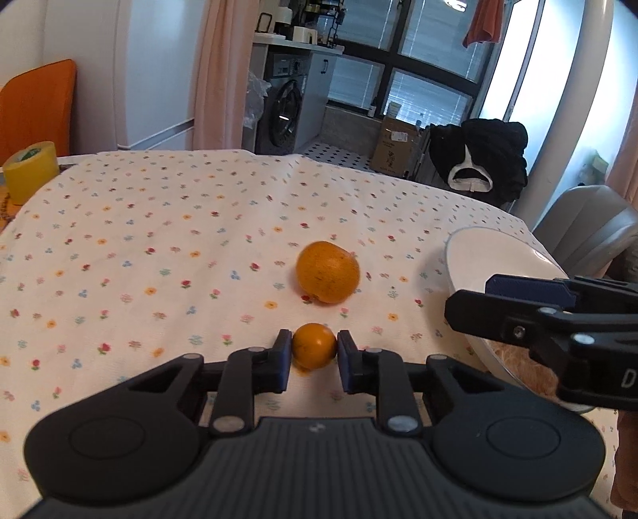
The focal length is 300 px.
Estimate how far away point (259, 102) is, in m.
1.226
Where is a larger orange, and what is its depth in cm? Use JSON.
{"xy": [328, 272], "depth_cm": 18.9}
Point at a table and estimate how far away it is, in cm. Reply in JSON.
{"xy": [160, 240], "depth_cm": 21.9}
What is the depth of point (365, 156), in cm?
256.4
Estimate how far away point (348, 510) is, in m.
0.037
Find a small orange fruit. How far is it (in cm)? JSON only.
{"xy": [314, 345], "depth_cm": 13.8}
